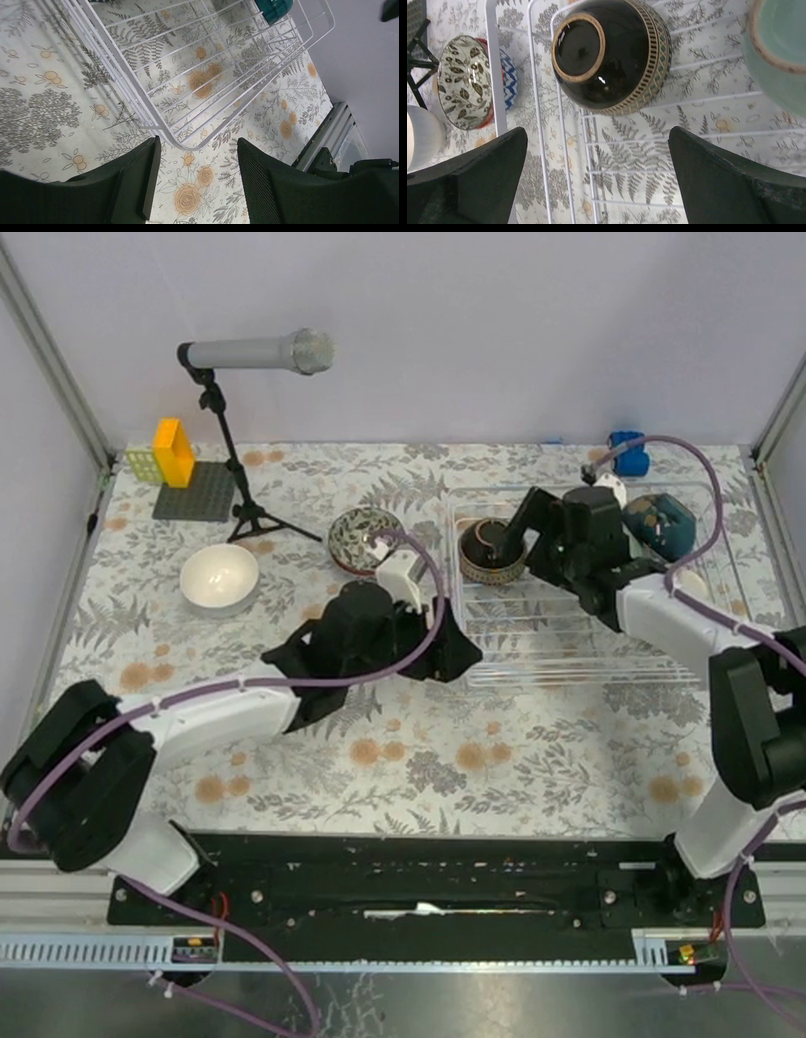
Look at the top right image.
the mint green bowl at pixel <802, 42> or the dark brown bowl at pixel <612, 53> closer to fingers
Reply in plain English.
It would be the dark brown bowl.
